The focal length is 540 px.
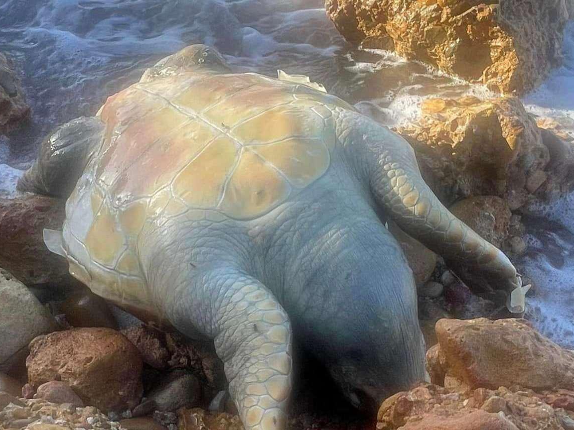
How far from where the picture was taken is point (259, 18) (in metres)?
6.28

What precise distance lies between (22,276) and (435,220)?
2.38 metres

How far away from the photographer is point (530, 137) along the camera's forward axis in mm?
3314

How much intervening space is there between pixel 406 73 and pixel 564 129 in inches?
57.2

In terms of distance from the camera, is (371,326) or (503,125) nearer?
(371,326)

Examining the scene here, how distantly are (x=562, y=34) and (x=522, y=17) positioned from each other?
41.1 inches

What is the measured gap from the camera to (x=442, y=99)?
4.11 metres

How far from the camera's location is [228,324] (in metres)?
2.20

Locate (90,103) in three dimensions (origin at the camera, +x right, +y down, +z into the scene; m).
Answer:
(-1.80, -1.02, 4.94)

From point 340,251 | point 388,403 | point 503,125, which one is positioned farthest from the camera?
point 503,125

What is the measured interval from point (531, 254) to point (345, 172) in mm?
1664

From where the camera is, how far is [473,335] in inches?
71.7

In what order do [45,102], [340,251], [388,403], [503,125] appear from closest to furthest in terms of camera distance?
[388,403] < [340,251] < [503,125] < [45,102]

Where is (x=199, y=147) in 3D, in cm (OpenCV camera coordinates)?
(-43, -33, 265)

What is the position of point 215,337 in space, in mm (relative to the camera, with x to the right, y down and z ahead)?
(-306, 522, 2299)

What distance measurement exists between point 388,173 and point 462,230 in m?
0.45

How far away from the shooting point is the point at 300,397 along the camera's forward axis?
2.44 meters

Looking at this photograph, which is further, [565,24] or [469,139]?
[565,24]

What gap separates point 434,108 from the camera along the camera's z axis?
3.90 metres

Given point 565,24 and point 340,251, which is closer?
point 340,251

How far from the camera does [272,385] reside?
1987 millimetres

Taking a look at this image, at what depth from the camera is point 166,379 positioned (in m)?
2.67

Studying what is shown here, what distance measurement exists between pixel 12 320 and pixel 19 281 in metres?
0.27
